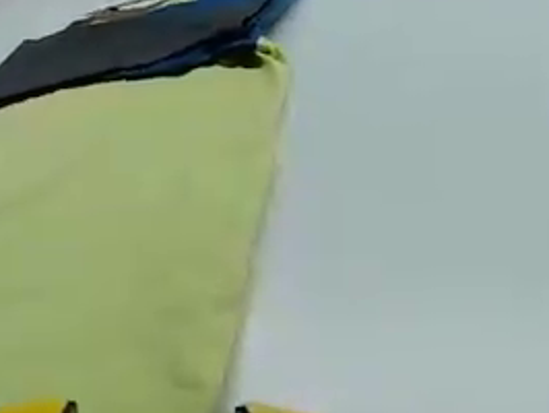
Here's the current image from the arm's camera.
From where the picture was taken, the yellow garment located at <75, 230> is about 19.5 cm away.
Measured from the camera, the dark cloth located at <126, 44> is 34.0 cm away.
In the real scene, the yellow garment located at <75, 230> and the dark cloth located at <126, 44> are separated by 21.3 cm, point to point.
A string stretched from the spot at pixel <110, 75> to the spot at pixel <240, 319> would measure 24.4 cm.
